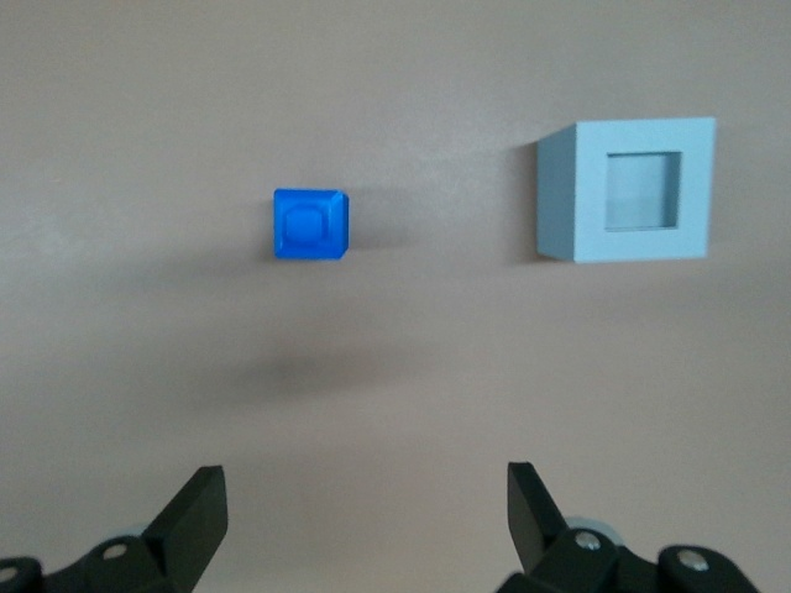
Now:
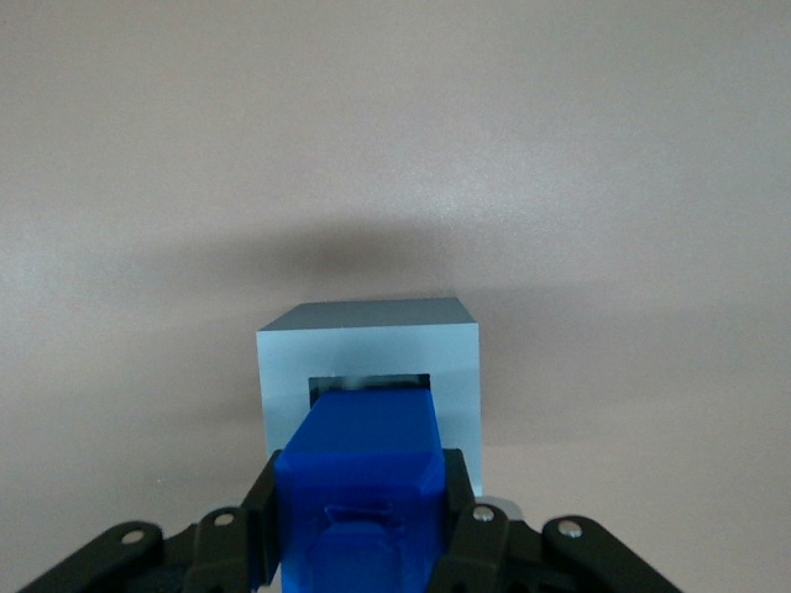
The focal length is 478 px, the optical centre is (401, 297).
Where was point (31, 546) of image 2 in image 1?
[326, 328]
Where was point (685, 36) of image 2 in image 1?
out of view
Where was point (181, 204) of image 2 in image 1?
[457, 64]
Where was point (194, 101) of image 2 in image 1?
out of view
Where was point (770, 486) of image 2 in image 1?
out of view
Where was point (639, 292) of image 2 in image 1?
[773, 136]
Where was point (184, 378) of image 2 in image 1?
[450, 197]
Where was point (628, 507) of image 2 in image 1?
[755, 294]
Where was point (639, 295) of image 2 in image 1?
[773, 139]
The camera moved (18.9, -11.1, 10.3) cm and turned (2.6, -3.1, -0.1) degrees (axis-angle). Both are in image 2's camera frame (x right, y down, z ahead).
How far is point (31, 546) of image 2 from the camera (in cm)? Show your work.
Match in image 1: (326, 328)
Lens distortion: small
Without the rotation = (326, 328) rotated by (-2.6, 3.1, 0.1) degrees = (352, 349)
Parallax in x = 352 - 31 = 321 px
Pixels from centre = 352 - 401 = -49 px
Depth = (focal length · move right - pixels from centre · move ahead) / parallax = (478 · 18.9 - (-49) · 10.3) / 321 = (9034.2 - (-504.7)) / 321 = 9538.9 / 321 = 29.7 cm
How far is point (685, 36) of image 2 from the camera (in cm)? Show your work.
Match in image 1: out of view, so can't triangulate
Depth ≈ 25.7 cm
